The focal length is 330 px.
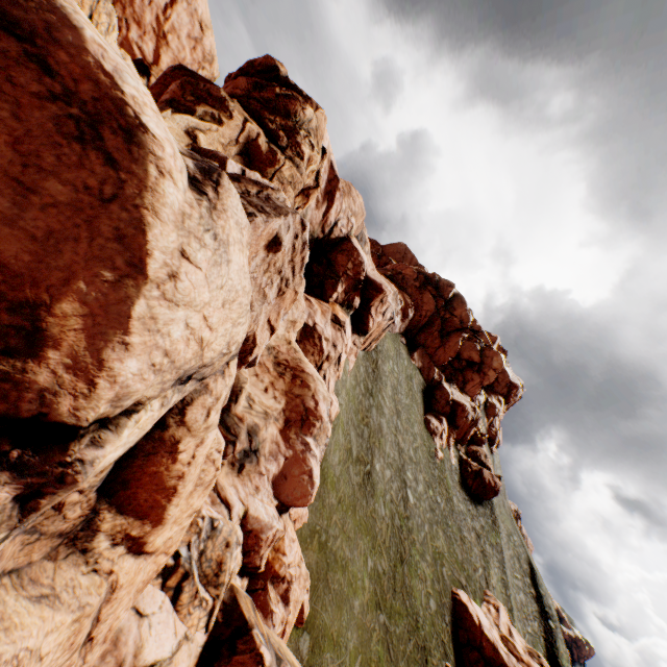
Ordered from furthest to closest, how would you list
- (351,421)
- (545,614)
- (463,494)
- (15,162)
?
1. (545,614)
2. (463,494)
3. (351,421)
4. (15,162)

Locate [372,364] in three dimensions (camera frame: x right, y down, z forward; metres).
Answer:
(3.94, 3.10, 33.62)

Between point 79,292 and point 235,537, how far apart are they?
35.0 ft

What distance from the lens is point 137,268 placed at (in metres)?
3.02

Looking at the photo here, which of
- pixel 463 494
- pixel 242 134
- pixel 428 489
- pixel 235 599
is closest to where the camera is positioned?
pixel 235 599

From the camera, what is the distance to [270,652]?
10000mm

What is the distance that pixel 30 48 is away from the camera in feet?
9.29

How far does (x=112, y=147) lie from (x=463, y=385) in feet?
208

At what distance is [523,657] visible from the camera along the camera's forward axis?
102ft

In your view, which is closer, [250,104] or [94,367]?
[94,367]

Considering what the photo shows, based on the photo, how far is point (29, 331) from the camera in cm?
261

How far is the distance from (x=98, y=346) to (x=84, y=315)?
0.93 feet

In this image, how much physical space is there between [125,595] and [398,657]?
2633 centimetres

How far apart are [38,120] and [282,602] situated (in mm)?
18202

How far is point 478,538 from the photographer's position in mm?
42812

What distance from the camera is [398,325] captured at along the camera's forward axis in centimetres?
4425

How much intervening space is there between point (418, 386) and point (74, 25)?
47.5 m

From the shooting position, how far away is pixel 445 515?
3881 cm

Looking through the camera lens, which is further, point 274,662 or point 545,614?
point 545,614

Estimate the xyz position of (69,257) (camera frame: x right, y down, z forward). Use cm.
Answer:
(-220, -63, 278)

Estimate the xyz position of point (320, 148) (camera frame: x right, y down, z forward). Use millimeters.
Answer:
(-683, -9698, 17484)

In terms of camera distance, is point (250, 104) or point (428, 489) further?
point (428, 489)

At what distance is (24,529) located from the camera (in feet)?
12.6
